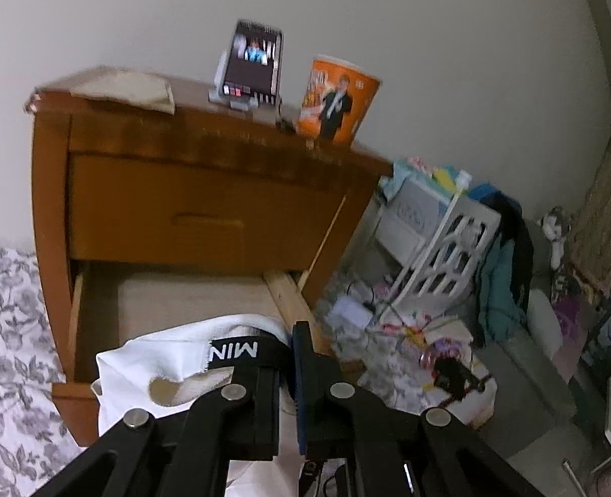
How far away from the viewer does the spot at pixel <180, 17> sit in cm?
47.4 centimetres from the camera.

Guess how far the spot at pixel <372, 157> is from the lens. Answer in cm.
It's about 40.6 centimetres away.

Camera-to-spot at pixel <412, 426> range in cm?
Depth: 6.6 centimetres.

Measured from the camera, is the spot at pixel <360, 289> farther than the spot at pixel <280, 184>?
Yes

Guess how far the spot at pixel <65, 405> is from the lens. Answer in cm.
The camera is 19.5 centimetres from the spot at pixel <65, 405>.

